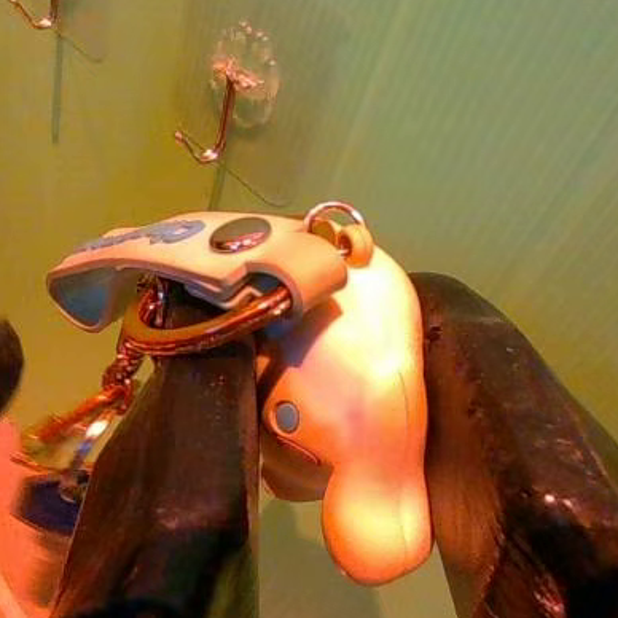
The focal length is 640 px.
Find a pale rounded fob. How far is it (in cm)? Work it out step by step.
Position in the image: (343, 384)
Edge pixels: (338, 290), (349, 575)
Apparent size = sqrt((349 - 338)**2 + (575 - 290)**2) = 285 px
Physical size ~ 3.4 cm
Distance from the camera = focal length * physical size / apparent size = 640 * 3.4 / 285 = 7.6 cm
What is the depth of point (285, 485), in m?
0.085
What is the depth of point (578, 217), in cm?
12.2
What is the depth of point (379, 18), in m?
0.142
